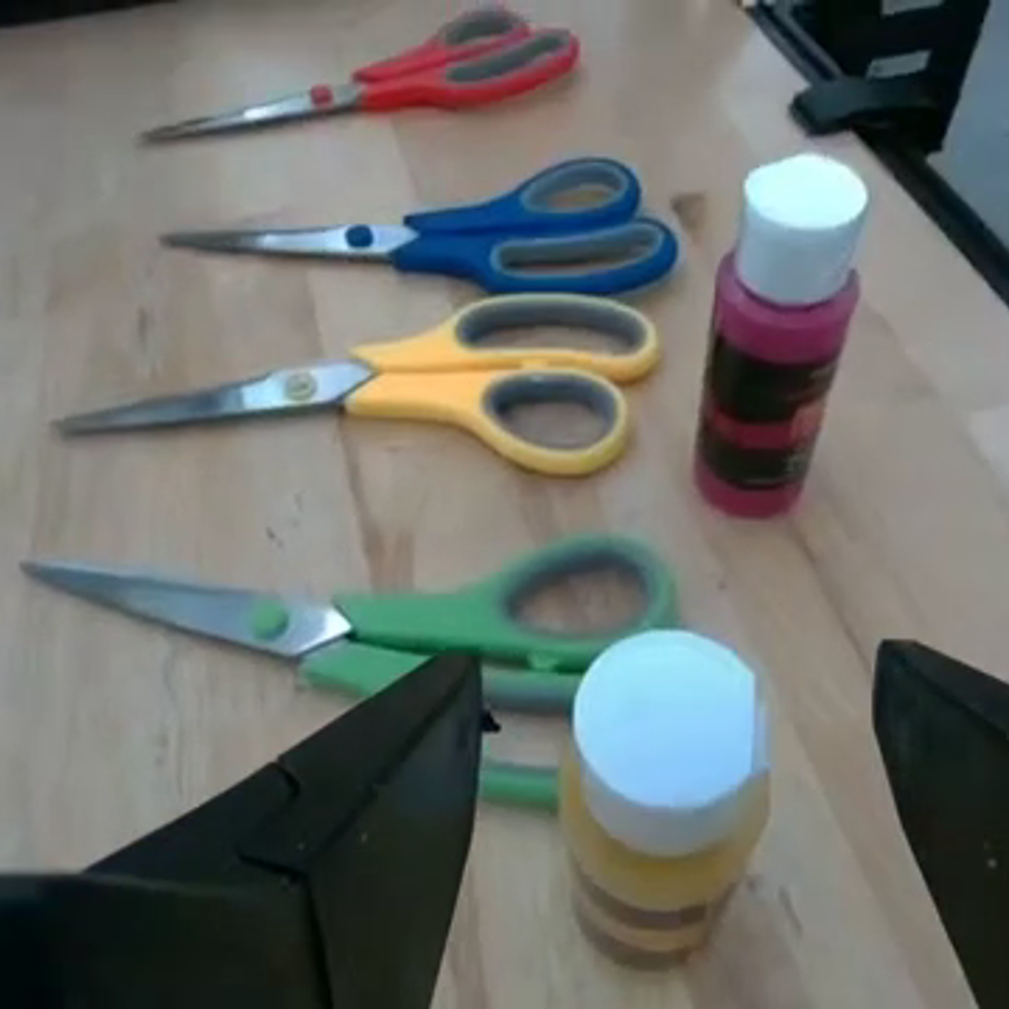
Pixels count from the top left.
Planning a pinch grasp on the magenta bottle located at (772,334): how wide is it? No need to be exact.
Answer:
roughly 31 millimeters
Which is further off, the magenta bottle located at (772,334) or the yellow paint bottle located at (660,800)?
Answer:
It's the magenta bottle.
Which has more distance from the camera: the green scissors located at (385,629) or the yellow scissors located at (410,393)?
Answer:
The yellow scissors are further.
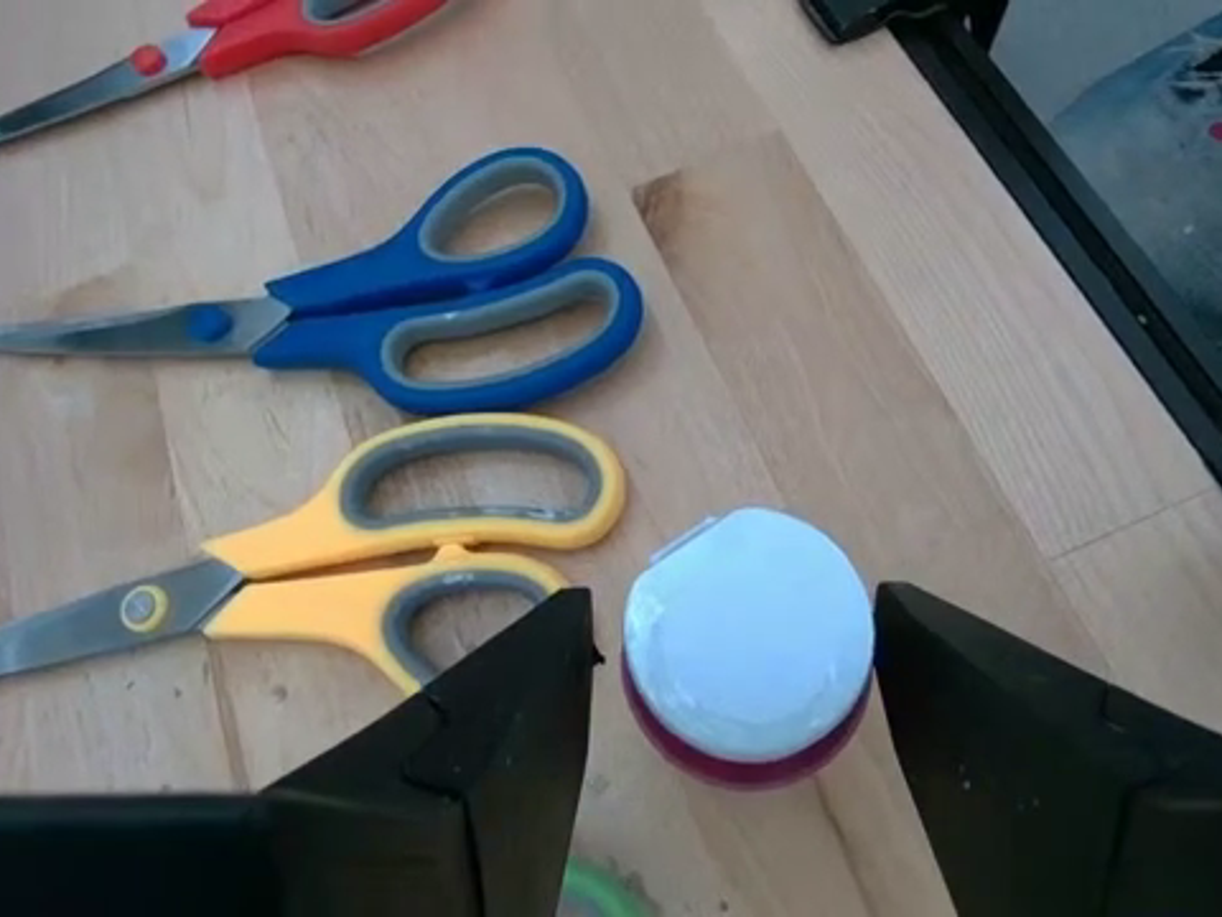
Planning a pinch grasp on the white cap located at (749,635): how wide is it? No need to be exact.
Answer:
roughly 26 millimeters
